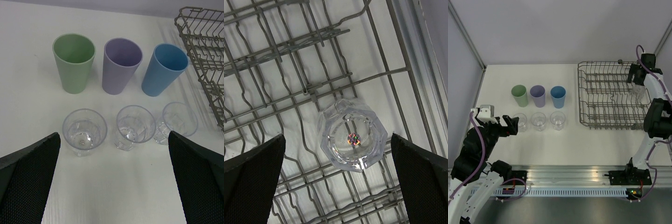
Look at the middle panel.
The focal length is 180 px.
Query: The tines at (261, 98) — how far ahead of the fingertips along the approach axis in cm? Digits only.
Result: 9.7
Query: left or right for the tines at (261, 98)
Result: left
